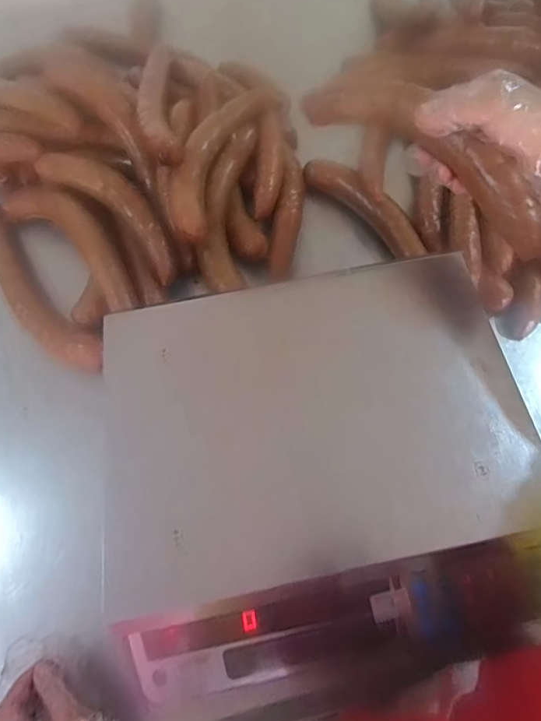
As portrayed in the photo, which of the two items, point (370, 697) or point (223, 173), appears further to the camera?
point (223, 173)

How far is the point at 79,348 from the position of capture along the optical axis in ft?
1.780

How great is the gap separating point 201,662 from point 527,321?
1.521ft

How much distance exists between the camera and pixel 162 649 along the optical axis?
389 millimetres

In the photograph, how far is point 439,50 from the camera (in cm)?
59.7

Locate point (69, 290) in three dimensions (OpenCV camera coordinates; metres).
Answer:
(-0.274, -0.099, 0.650)

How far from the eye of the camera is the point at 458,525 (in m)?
0.365

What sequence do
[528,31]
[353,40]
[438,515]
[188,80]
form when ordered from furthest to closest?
[353,40], [188,80], [528,31], [438,515]

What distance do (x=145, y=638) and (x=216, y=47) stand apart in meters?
1.062

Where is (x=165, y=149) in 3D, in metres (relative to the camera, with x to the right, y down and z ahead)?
(-0.122, -0.247, 0.533)

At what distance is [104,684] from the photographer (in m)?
0.441

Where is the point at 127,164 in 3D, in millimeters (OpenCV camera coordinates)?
(-187, -258, 602)

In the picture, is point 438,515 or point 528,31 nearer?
point 438,515

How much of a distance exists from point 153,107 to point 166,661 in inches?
22.85

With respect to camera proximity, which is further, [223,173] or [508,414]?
[223,173]

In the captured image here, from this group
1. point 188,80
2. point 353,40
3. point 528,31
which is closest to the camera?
point 528,31

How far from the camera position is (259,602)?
38.7 centimetres

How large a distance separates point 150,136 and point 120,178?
0.070m

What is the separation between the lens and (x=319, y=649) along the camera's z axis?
0.402 metres

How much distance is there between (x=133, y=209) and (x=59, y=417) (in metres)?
0.255

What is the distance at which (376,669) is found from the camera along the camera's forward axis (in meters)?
0.397

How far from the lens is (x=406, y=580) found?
1.241 ft

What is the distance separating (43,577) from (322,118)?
51.6cm
